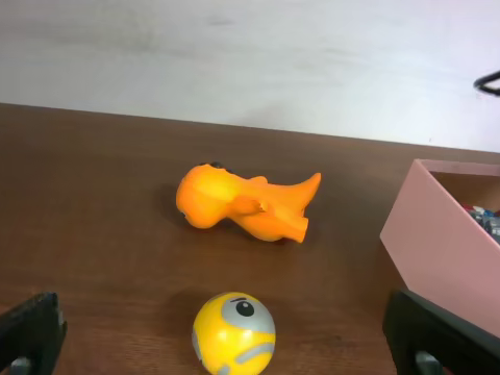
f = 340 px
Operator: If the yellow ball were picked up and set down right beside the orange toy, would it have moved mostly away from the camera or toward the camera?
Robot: away from the camera
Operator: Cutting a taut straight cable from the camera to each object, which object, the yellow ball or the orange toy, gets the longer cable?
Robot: the orange toy
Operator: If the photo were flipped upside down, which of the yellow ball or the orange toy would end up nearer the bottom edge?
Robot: the orange toy
